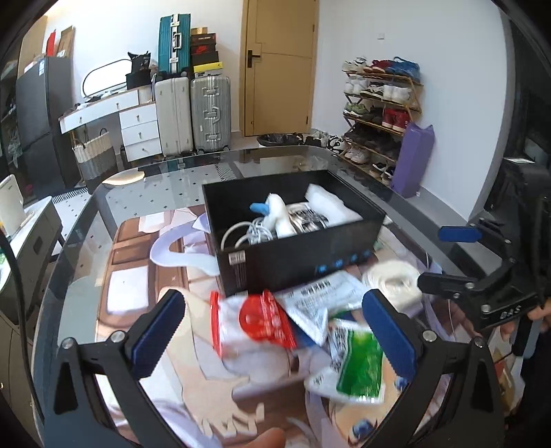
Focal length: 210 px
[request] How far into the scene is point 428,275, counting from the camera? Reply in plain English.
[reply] The depth of point 428,275 is 13.3 centimeters.
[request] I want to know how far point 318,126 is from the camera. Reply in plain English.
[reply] Point 318,126 sits 237.3 centimeters from the camera.
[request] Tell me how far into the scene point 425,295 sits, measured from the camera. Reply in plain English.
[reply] Point 425,295 lies at roughly 20.1 centimeters from the camera.
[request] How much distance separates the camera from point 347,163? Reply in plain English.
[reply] In this image, the depth of point 347,163 is roughly 54.3 centimeters.
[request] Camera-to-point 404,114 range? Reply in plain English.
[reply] Point 404,114 is at a depth of 109.8 centimeters.
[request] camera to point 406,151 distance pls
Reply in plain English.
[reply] The depth at point 406,151 is 115.3 centimeters.
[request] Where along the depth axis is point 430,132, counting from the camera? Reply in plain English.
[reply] From the look of it, point 430,132 is 105.8 centimeters from the camera.
